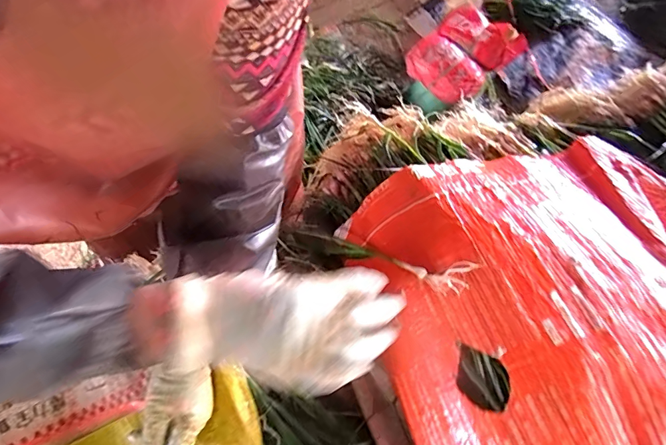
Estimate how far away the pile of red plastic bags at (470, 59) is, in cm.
134.9
